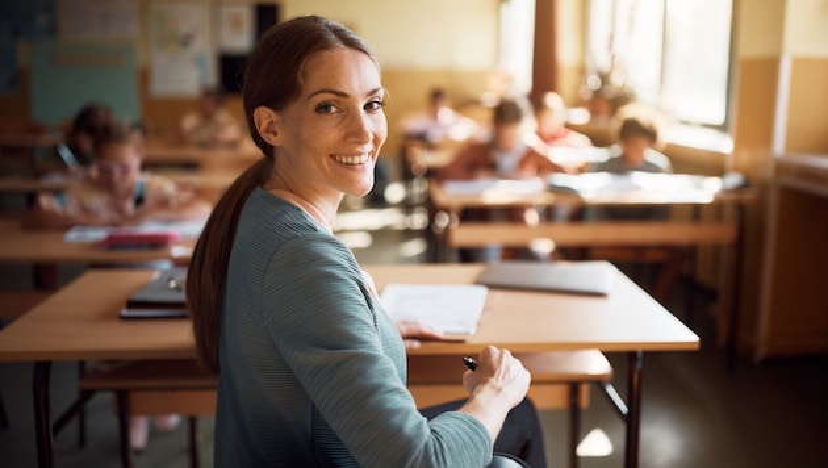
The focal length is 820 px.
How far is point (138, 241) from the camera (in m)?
2.695
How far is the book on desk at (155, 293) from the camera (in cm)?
185.0
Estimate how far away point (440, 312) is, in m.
1.854
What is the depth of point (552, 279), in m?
2.082
